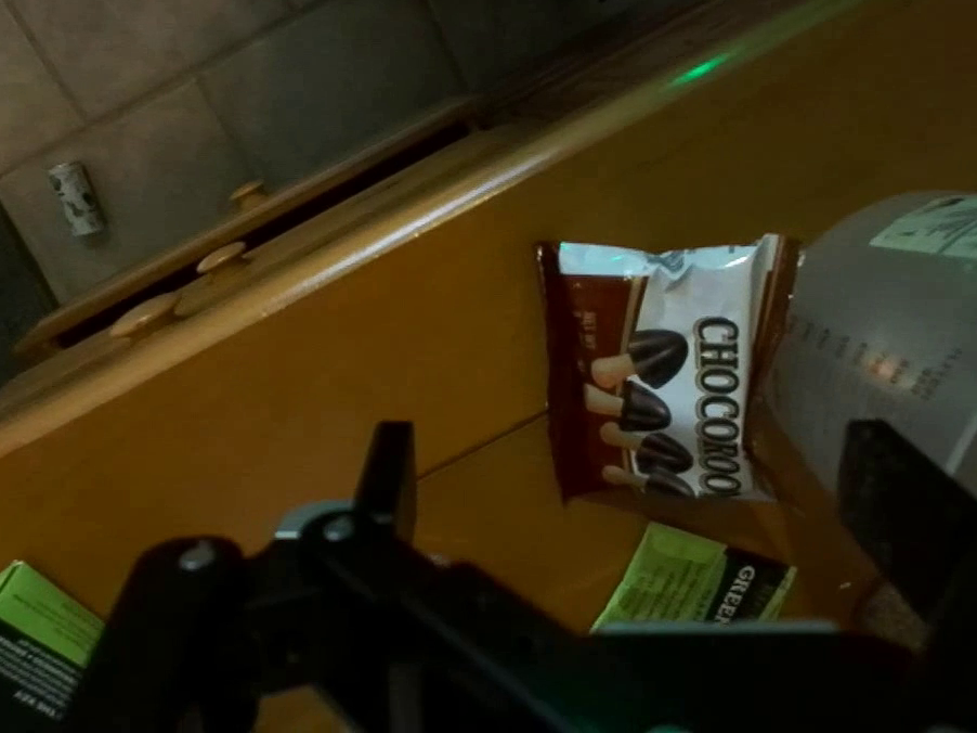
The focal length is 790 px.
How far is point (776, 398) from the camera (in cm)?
26.0
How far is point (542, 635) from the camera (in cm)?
8.6
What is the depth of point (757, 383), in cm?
25.1
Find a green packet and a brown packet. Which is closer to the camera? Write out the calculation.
Green packet: pixel (695, 579), depth: about 32.6 cm
Brown packet: pixel (662, 319), depth: about 25.9 cm
Comparison: 25.9 < 32.6
Answer: brown packet
